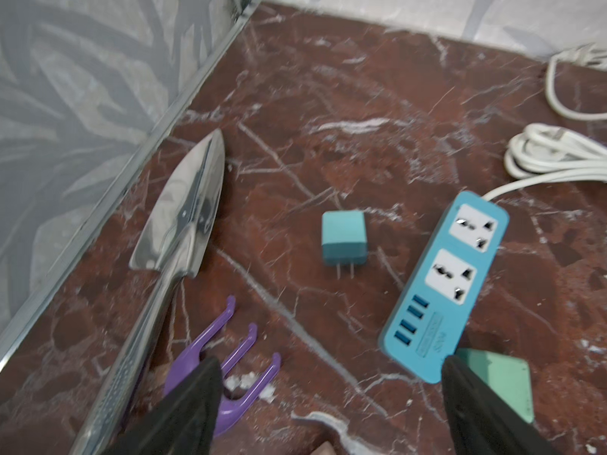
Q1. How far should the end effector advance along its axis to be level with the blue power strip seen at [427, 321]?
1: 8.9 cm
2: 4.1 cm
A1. 1

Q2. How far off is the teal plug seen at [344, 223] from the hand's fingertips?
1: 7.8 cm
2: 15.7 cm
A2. 2

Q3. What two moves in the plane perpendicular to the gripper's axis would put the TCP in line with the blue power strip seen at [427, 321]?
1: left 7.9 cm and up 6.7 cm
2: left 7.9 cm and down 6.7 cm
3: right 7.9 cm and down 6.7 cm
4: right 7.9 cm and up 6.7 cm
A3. 3

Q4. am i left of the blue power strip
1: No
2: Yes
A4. 2

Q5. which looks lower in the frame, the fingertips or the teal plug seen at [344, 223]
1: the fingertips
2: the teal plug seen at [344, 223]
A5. 1

